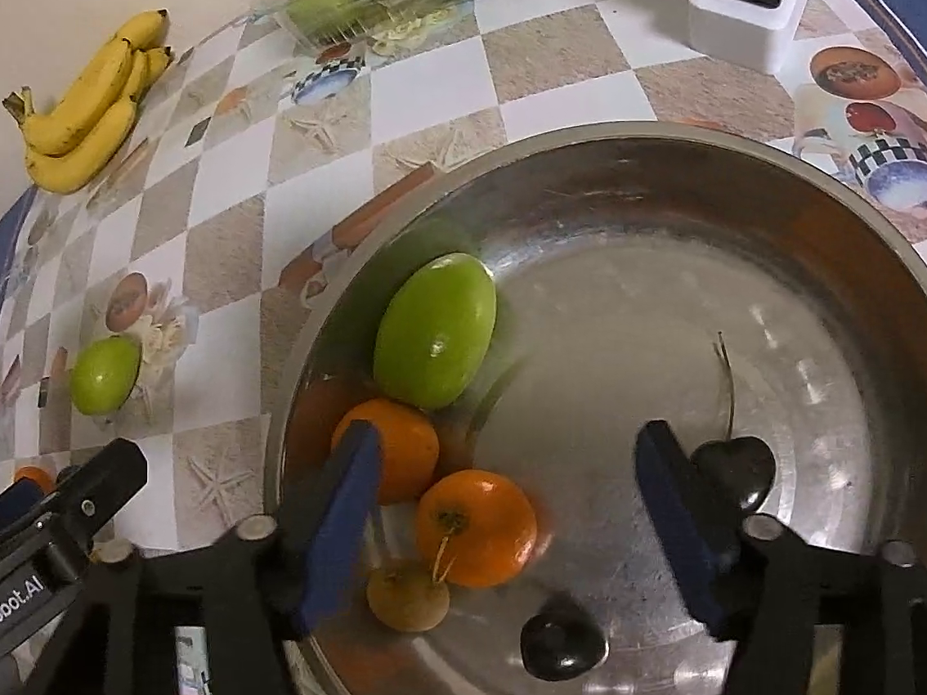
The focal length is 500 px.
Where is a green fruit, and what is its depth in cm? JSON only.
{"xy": [436, 327], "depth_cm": 15.7}
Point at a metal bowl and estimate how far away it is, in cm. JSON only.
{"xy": [627, 243], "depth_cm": 17.7}
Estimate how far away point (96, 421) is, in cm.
23.1
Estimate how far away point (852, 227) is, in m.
0.13
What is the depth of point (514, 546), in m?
0.13
